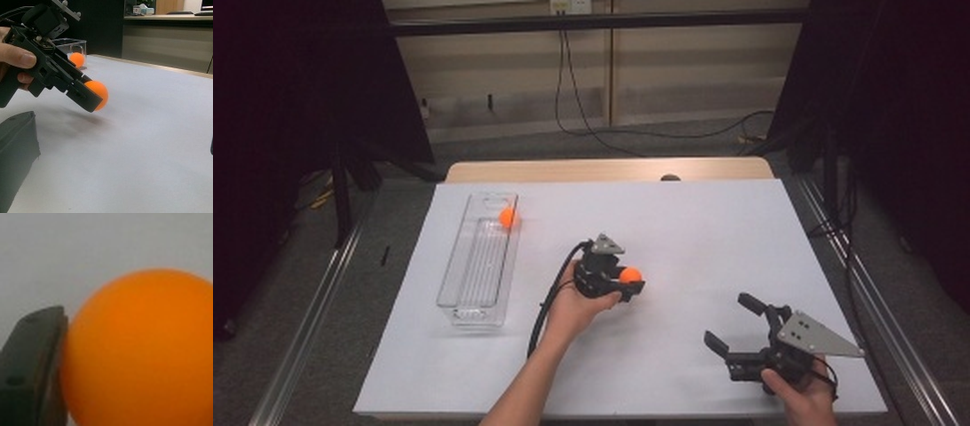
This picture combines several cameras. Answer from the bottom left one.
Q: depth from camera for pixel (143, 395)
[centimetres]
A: Roughly 6.7 centimetres from the viewpoint.
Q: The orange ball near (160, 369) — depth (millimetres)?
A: Maybe 67 millimetres.
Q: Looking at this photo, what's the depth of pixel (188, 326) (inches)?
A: 2.7 inches.
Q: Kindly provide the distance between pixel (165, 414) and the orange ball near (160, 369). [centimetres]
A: 0.7 centimetres or so.
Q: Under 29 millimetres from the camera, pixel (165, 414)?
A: no
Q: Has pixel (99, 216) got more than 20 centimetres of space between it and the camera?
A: no
